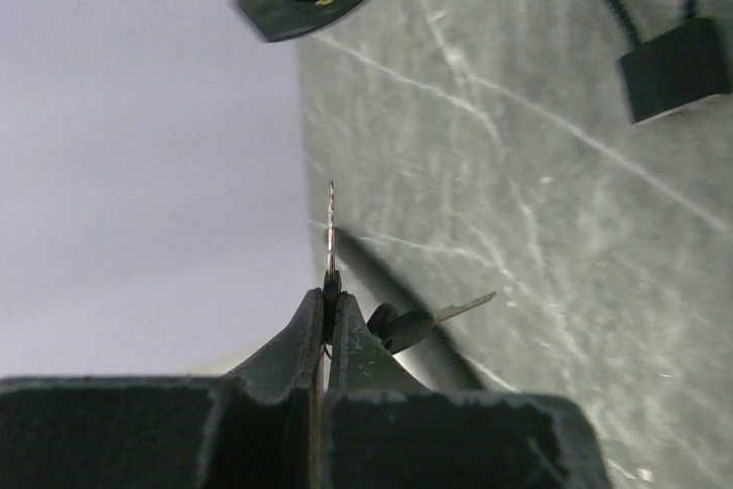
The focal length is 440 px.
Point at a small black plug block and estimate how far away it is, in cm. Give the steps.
Position in the image: (674, 68)
Edges: (662, 35), (686, 106)
Span in the image = √((686 - 662)² + (106 - 35)²) = 75 px
Real span ≈ 3.1 cm
Depth = focal length × real span / span in the image = 440 × 3.1 / 75 = 18.2 cm
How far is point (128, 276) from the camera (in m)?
0.515
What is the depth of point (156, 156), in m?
0.486
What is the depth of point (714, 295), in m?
0.198
